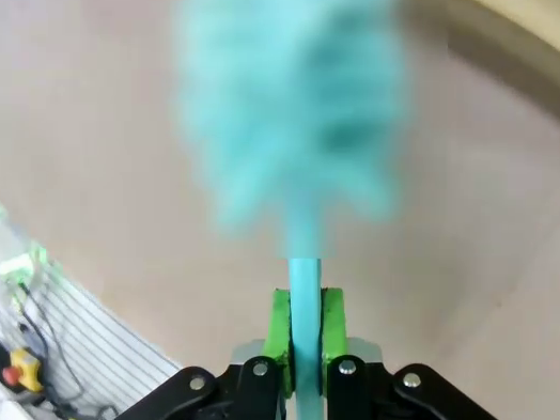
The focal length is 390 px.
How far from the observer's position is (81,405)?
707 mm

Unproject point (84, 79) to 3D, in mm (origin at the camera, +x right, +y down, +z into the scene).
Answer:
(-254, -168, 437)

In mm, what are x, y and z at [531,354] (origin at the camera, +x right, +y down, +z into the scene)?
(253, 147, 312)

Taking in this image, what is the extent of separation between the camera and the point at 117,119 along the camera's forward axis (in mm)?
425

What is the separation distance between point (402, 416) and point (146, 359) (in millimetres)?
640

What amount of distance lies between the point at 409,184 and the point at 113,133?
1.110ft

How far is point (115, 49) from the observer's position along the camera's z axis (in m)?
0.417

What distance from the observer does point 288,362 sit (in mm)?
112

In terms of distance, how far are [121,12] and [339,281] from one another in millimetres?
409

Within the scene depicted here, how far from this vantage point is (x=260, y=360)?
0.104 meters

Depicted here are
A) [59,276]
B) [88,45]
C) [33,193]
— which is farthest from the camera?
[59,276]

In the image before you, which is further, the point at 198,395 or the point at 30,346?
the point at 30,346

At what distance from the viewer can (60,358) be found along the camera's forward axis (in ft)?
2.321

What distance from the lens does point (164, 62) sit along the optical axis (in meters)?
0.397

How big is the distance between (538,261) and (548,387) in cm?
14.8

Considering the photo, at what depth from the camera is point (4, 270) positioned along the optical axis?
62.9 centimetres

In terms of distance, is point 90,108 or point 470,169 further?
point 90,108

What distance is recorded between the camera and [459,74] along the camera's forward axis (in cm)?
30.8

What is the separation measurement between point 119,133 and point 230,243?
0.191 meters

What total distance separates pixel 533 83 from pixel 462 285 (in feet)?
0.666

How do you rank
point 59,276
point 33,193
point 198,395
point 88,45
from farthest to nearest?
point 59,276
point 33,193
point 88,45
point 198,395

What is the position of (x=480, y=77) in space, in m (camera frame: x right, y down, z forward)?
(0.180, -0.121, 0.302)
